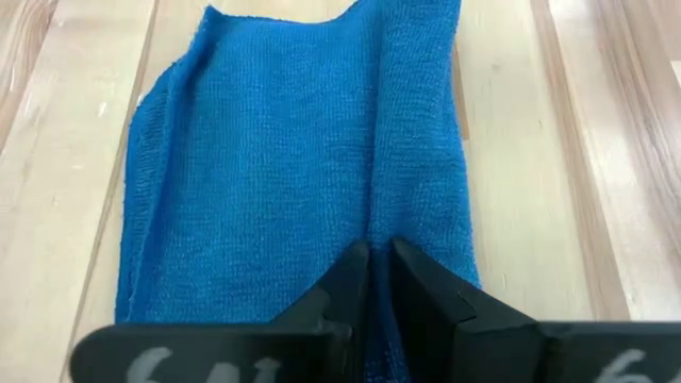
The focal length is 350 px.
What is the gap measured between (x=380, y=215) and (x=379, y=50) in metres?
0.064

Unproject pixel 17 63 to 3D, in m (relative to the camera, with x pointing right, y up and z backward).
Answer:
(-0.123, 0.050, -0.129)

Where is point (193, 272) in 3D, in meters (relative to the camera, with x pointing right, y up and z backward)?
(-0.048, -0.025, -0.109)

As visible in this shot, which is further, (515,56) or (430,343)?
(515,56)

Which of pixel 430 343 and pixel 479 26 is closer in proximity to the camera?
pixel 430 343

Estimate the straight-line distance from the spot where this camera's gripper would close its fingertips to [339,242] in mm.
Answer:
13

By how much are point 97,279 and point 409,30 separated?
0.136 metres

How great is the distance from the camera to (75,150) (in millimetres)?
119

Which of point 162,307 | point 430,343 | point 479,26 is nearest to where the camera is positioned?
point 430,343

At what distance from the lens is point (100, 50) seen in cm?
13.0

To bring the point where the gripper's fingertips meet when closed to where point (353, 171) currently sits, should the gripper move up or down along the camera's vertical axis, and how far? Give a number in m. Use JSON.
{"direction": "up", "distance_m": 0.027}

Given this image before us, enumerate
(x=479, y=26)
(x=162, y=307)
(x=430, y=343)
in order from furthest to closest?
(x=479, y=26) > (x=162, y=307) > (x=430, y=343)

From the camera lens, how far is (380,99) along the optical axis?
12.4 cm

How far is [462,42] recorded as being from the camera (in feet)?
0.443

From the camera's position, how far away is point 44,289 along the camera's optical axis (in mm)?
107

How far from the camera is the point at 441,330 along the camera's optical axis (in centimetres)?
6.1

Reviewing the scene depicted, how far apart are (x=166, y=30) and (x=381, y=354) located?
5.61 inches

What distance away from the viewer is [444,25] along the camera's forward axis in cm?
12.4

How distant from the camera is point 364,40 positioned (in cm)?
13.3

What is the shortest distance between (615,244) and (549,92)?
0.058 meters

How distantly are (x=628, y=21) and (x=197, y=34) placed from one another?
0.558 feet

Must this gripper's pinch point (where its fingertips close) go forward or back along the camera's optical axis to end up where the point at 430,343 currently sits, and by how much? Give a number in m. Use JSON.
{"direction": "back", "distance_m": 0.042}

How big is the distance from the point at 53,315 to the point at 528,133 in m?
0.167

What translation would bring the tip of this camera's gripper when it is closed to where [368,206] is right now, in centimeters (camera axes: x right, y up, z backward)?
(-0.2, 1.5, -0.9)

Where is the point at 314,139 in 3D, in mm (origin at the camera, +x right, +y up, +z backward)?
(-10, 20, -123)

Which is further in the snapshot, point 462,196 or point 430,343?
point 462,196

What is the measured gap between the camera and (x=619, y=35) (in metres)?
0.134
